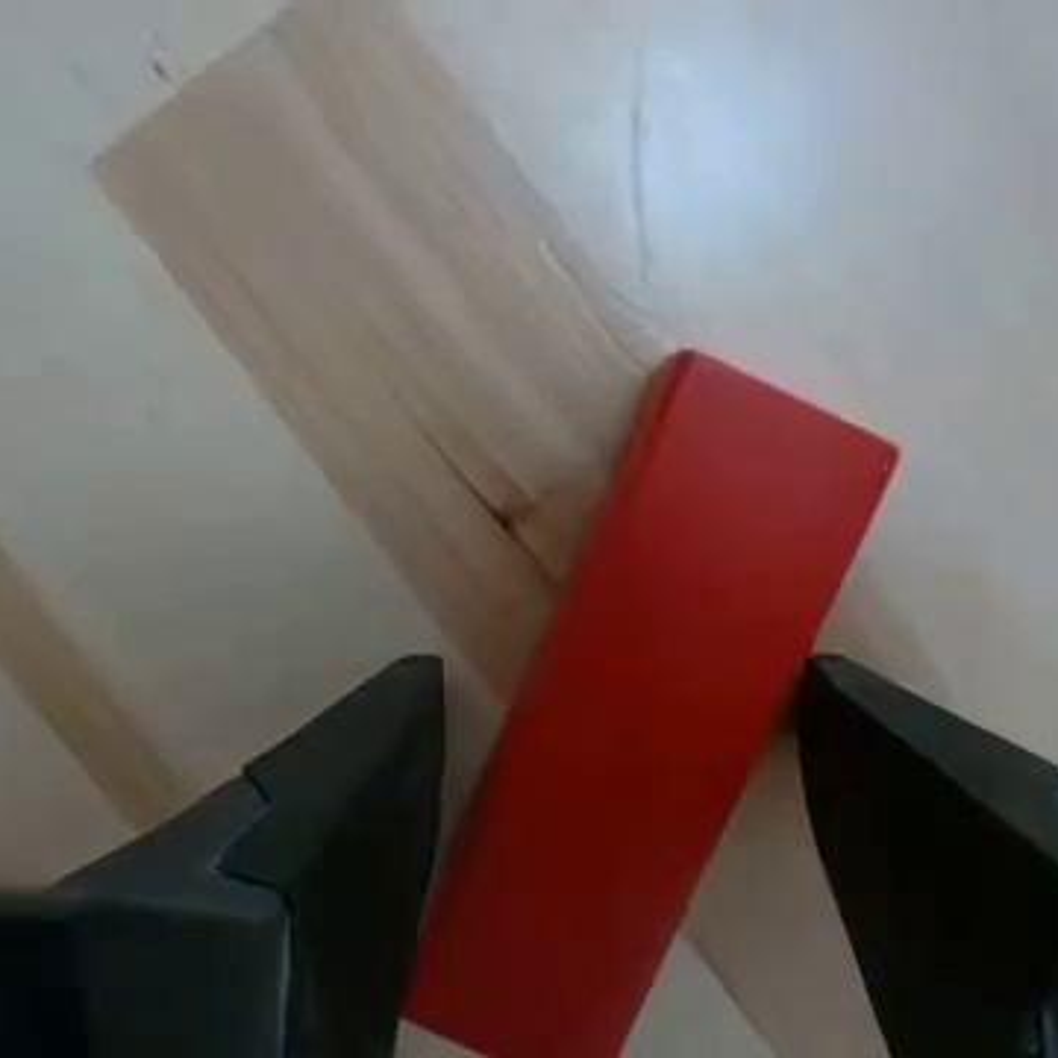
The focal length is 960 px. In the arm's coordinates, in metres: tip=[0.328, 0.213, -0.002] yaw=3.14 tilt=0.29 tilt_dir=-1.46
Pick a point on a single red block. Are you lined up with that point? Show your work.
Single red block: pixel (665, 709)
Going straight down, the gripper lands at: (615, 694)
Gap right in the picture ≈ 0.004 m
Gap up in the picture ≈ 0.002 m
Picture right, in the arm's axes = (cos(yaw), sin(yaw)) = (cos(3.14), sin(3.14)) = (-1.000, 0.002)
Picture up, in the arm's axes = (-sin(yaw), cos(yaw)) = (-0.002, -1.000)
Move = gap right × picture right + gap up × picture up = 0.004 × (-1.000, 0.002) + 0.002 × (-0.002, -1.000) = (-0.004, -0.002) m
Goal = tip + move = (0.328, 0.213) + (-0.004, -0.002) = (0.324, 0.211) m
Length of the move = √((-0.004)² + (-0.002)²) = 0.004 m
Lined up (within 0.02 m)? 0.004 < 0.02, so yes
